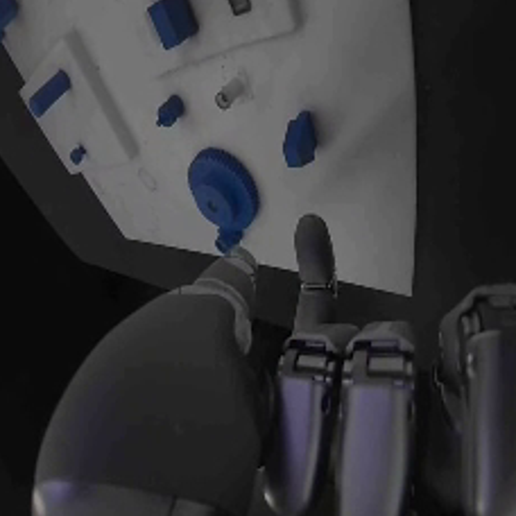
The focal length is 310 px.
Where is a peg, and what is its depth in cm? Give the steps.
Position in the image: (299, 143)
Edges: (301, 112), (301, 166)
Size in the image = 166 - 112 = 54 px
Actual size: about 2.6 cm
Distance = focal length * actual size / size in the image = 310 * 2.6 / 54 = 14.9 cm
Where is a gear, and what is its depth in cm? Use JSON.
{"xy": [222, 184], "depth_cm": 21.8}
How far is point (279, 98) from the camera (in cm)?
16.2
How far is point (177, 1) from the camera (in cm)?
12.8
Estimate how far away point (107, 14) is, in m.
0.17
